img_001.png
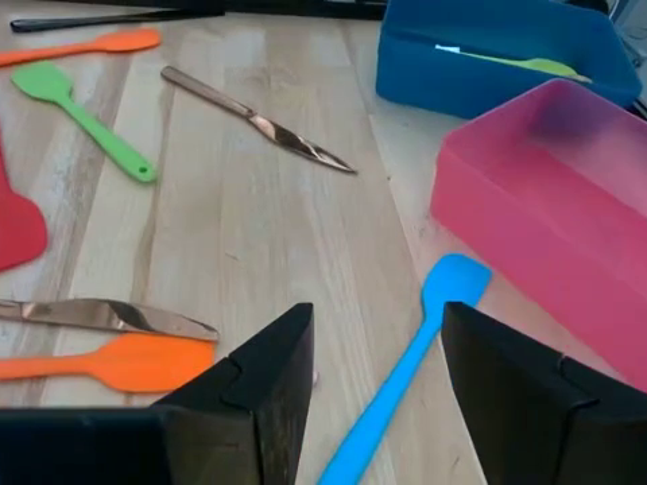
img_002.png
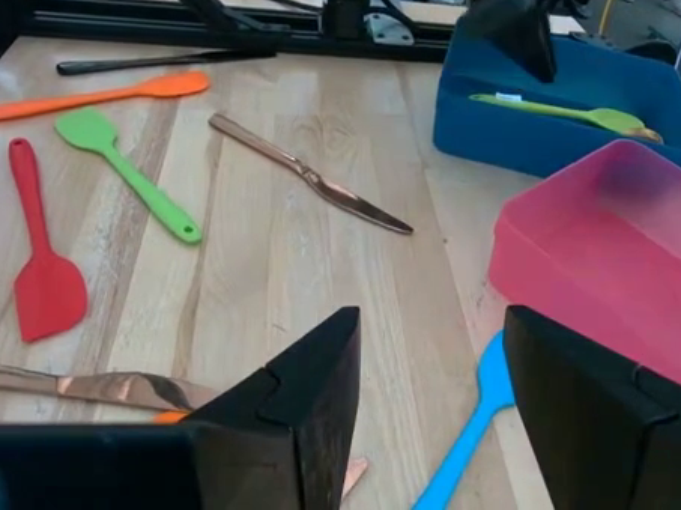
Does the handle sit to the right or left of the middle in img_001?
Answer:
Left.
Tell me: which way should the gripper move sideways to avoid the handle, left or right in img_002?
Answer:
Left.
